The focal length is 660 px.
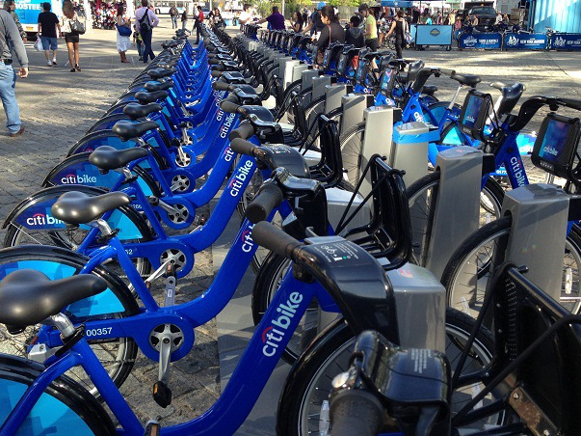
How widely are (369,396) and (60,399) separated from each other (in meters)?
1.35

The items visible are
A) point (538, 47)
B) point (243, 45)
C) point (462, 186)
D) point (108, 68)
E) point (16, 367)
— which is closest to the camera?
point (16, 367)

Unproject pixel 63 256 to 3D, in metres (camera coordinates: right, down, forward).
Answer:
(-1.03, 0.17, 3.03)

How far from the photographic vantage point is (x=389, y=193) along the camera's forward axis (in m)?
2.54

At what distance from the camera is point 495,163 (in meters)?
4.28

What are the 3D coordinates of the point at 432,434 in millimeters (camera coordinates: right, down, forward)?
(257, 392, 1191)

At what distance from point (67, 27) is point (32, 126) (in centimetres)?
799

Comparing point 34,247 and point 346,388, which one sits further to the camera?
point 34,247

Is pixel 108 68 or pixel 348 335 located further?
pixel 108 68

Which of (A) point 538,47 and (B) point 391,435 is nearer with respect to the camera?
(B) point 391,435

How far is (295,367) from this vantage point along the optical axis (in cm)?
217

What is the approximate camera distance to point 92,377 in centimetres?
212

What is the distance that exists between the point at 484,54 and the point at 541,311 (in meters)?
25.2

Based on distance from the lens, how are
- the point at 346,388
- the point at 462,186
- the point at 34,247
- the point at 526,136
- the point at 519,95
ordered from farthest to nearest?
the point at 526,136
the point at 519,95
the point at 462,186
the point at 34,247
the point at 346,388

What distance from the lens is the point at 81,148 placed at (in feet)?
17.1

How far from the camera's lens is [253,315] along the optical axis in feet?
10.6

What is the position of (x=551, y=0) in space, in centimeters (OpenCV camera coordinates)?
(1265, -1053, 3167)

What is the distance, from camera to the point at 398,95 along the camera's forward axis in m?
6.91

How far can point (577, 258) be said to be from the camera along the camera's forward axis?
3.62 m

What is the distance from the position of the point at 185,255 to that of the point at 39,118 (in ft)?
24.2

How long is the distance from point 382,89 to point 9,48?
15.5 feet

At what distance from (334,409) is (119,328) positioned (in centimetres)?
203

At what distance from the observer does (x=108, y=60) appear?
67.7 ft
